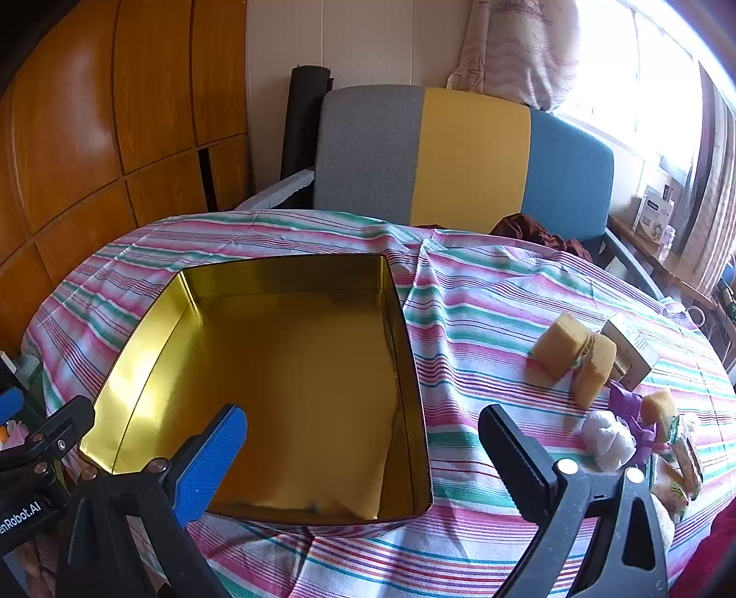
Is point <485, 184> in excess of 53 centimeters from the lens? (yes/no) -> yes
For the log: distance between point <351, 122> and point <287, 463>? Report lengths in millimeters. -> Best guess: 1027 millimeters.
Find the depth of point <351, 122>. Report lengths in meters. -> It's about 0.821 meters away.
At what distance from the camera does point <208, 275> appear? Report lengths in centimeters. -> It's about 32.7 centimeters away.
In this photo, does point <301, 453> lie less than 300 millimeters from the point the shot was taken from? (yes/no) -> yes
